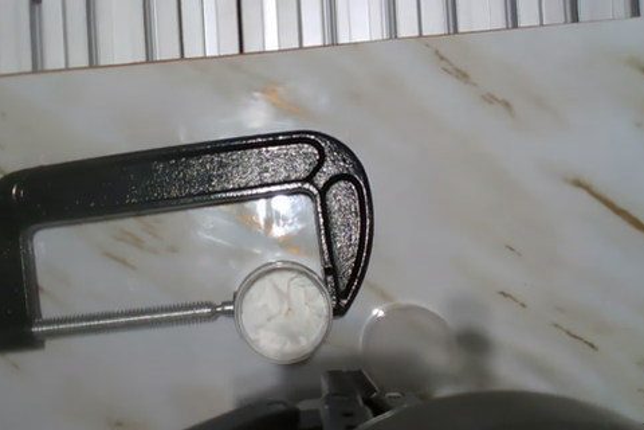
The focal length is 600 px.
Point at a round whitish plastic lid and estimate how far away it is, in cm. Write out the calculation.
Location: (283, 309)
Opposite edges: (248, 276), (319, 346)
Size in pixels = sqrt((319 - 248)^2 + (346 - 276)^2) = 100 px
Physical size: about 6.5 cm
Depth = focal length * physical size / size in pixels = 600 * 6.5 / 100 = 39.0 cm
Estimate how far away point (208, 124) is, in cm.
46.6
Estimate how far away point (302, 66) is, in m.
0.46
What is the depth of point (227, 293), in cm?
46.3
